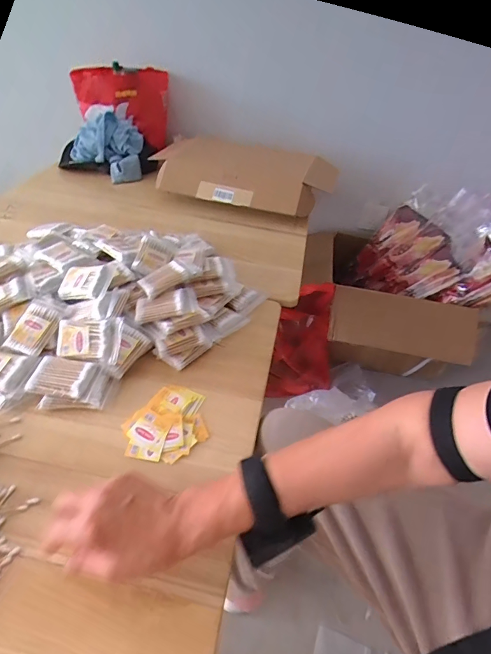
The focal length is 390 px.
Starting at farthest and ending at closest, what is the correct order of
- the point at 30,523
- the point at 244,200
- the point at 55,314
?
the point at 244,200, the point at 55,314, the point at 30,523

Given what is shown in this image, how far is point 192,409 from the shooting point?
1.726 feet

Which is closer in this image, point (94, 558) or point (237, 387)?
point (94, 558)

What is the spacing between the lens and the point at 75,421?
1.641 feet

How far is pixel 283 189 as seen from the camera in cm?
110.5

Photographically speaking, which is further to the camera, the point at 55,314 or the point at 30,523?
the point at 55,314

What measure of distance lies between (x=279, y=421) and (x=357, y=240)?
3.205 feet

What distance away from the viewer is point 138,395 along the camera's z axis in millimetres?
539

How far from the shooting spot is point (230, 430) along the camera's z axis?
20.03 inches

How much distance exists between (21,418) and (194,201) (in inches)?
25.89

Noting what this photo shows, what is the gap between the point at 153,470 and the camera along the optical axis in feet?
1.51

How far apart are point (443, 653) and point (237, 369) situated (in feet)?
1.25

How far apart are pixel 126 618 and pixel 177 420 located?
0.21 metres

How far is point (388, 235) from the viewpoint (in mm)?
1294

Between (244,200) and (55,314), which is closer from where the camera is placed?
(55,314)

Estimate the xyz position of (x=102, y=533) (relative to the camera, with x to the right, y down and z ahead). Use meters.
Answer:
(-0.117, 0.168, 0.318)

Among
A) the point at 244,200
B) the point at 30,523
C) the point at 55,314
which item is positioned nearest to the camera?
the point at 30,523

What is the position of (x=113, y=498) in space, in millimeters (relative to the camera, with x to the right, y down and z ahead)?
(-113, 147, 333)

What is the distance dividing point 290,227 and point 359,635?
860mm

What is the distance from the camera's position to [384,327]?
3.885 ft

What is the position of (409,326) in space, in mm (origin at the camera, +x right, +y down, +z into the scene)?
(494, -2, 1173)

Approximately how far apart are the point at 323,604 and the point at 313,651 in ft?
0.27

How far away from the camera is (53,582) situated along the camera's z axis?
368mm
